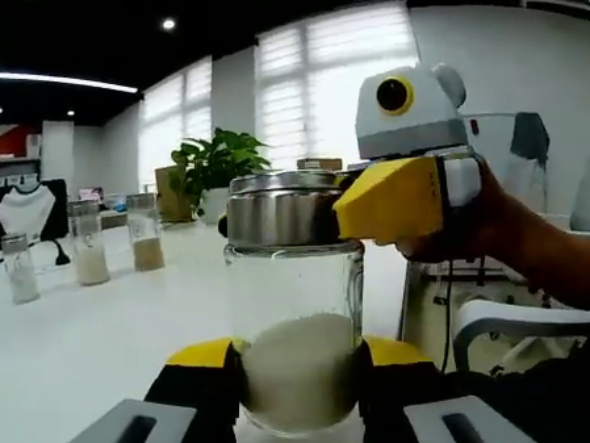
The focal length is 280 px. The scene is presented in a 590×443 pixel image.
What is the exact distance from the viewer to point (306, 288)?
0.078 metres

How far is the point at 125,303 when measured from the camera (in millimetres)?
259

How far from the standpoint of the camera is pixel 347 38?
219.4 cm

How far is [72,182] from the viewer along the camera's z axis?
12.320 ft

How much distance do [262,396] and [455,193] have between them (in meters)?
0.105

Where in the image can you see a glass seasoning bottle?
(295, 326)

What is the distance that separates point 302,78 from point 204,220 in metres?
1.993

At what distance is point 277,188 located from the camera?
0.079 m

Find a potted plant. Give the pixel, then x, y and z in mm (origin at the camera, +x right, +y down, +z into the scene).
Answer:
(216, 162), at (-282, -210, 945)

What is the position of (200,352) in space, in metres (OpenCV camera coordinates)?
(-0.035, 0.048, 0.089)

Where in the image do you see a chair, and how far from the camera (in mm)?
(502, 326), 267 mm

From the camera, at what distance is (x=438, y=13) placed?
1739mm

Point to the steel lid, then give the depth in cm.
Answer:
[279, 210], 7.7 cm

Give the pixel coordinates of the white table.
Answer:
(41,366)

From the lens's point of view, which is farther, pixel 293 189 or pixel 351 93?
pixel 351 93

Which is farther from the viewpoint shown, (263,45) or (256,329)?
(263,45)

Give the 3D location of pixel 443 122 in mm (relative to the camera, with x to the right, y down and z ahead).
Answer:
(88, -59, 140)

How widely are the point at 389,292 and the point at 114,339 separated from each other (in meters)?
0.259

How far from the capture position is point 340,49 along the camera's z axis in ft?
7.358

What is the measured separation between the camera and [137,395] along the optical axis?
11.9cm

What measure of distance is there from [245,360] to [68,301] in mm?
308

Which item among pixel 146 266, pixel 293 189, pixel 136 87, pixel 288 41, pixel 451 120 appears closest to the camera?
pixel 293 189
